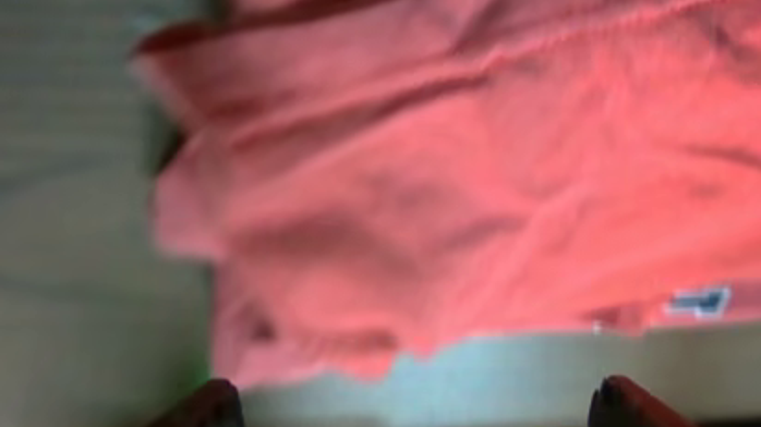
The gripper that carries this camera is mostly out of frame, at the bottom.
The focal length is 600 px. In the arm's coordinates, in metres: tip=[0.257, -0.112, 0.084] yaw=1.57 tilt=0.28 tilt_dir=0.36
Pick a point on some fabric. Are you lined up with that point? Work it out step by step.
Fabric: pixel (591, 95)
Spot straight below the gripper: (390, 174)
Error right in the picture ≈ 0.046 m
Error up in the picture ≈ 0.016 m
Picture right, in the arm's axes = (cos(yaw), sin(yaw)) = (cos(1.57), sin(1.57)) = (0.001, 1.000)
Picture up, in the arm's axes = (-sin(yaw), cos(yaw)) = (-1.000, 0.001)
Move = error right * picture right + error up * picture up = 0.046 * (0.001, 1.000) + 0.016 * (-1.000, 0.001) = (-0.016, 0.046) m
Goal = tip + move = (0.257, -0.112) + (-0.016, 0.046) = (0.241, -0.066) m
Distance to move = sqrt((-0.016)^2 + 0.046^2) = 0.049 m
Lined up (within 0.02 m)? 0.049 >= 0.02, so no
